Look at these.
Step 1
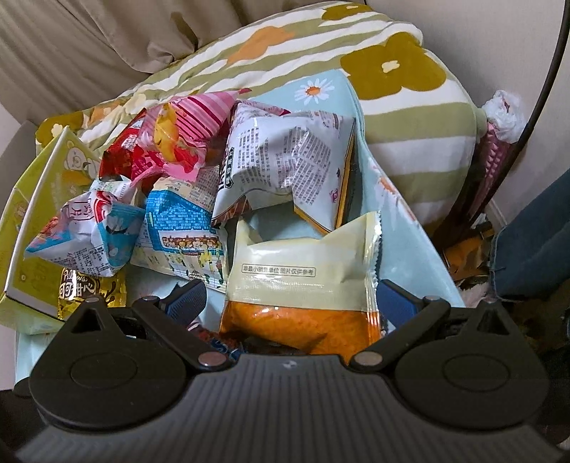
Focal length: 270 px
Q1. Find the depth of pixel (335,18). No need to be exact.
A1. Roughly 766 millimetres from the viewpoint.

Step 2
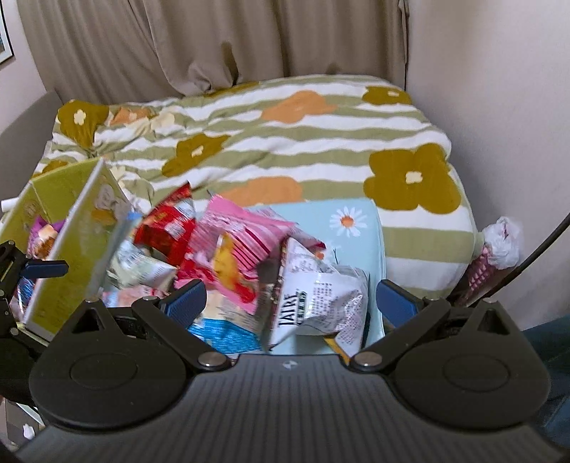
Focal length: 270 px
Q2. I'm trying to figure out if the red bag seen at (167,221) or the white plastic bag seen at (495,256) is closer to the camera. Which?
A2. Should be the red bag.

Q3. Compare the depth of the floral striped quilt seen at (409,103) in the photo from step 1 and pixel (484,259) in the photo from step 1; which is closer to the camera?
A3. It looks like the floral striped quilt seen at (409,103) in the photo from step 1 is nearer.

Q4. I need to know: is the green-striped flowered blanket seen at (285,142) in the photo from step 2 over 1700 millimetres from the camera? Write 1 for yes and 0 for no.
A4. 0

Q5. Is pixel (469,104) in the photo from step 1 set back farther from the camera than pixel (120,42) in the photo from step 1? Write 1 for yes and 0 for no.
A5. 0

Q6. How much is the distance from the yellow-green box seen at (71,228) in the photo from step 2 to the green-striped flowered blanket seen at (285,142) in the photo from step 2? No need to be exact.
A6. About 670 millimetres apart.

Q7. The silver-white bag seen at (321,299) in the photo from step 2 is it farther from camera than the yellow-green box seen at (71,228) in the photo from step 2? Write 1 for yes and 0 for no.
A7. 0

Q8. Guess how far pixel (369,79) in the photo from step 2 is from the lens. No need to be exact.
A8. Roughly 1130 millimetres from the viewpoint.

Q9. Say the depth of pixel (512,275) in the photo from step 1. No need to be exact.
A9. About 301 millimetres.

